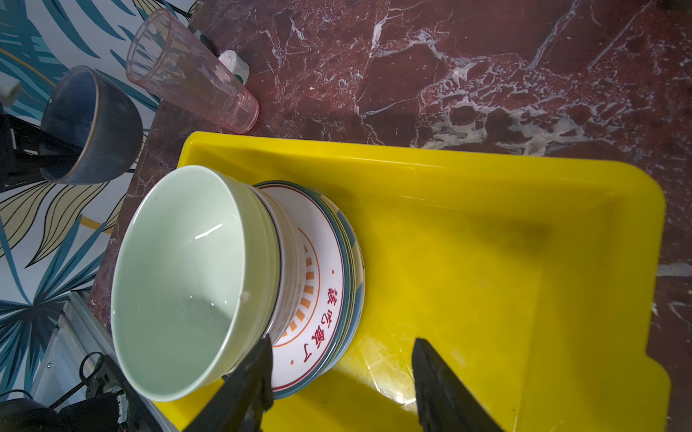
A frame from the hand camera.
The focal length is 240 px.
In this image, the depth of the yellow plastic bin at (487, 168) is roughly 0.138 meters.
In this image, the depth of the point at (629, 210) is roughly 0.110 meters.
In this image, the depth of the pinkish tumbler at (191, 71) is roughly 0.278 meters.
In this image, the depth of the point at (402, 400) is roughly 0.216 meters.
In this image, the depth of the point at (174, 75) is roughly 0.269 meters.
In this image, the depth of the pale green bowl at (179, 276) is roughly 0.230 meters.
